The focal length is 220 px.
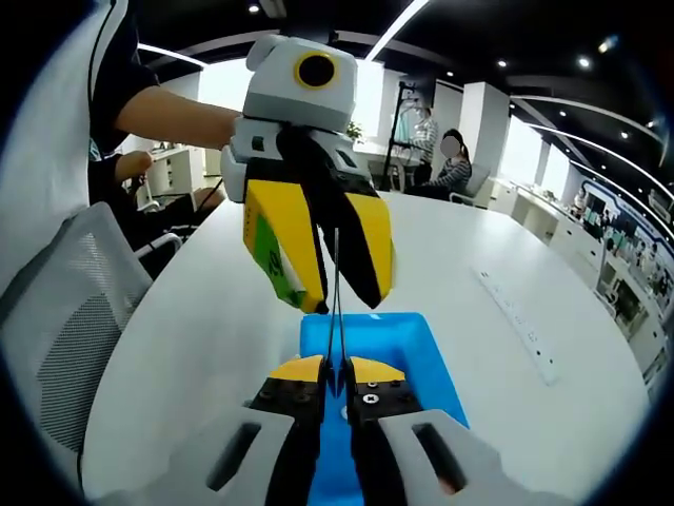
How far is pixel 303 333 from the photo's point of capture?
0.596 feet

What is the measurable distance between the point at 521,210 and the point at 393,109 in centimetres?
294.1

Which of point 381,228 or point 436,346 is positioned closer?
point 381,228

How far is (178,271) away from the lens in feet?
0.955

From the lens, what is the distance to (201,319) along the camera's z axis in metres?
0.228

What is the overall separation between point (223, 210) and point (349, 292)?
0.395 m

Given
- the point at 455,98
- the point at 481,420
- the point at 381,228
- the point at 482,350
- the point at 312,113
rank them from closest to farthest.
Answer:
1. the point at 381,228
2. the point at 312,113
3. the point at 481,420
4. the point at 482,350
5. the point at 455,98

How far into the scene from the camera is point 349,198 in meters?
0.098

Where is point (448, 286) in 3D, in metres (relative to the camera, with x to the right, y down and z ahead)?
(0.185, 0.048, 0.340)

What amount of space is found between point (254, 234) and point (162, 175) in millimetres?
3842

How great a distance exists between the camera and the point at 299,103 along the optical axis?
11.7 cm

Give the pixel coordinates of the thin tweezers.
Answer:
(334, 315)

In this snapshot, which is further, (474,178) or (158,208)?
(474,178)

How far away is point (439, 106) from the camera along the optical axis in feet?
10.990

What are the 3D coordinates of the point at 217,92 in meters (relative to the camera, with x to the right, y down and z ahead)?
(-2.364, -3.239, 2.979)

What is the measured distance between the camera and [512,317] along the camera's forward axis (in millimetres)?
279

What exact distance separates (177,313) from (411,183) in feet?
7.913

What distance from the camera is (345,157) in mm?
126
